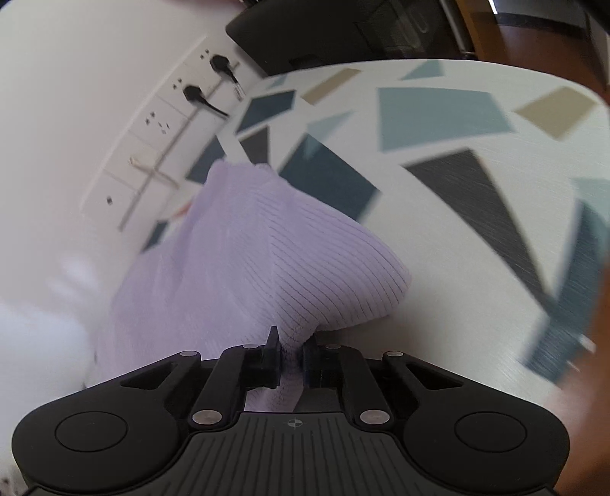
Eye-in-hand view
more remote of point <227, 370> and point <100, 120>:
point <100, 120>
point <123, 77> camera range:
36.5 centimeters
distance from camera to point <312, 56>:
37.3 centimeters
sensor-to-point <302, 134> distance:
30.9 centimeters
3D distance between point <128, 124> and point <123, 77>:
9.3 centimeters
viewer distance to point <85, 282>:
45.4 centimeters
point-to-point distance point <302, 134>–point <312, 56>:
19.5 centimeters
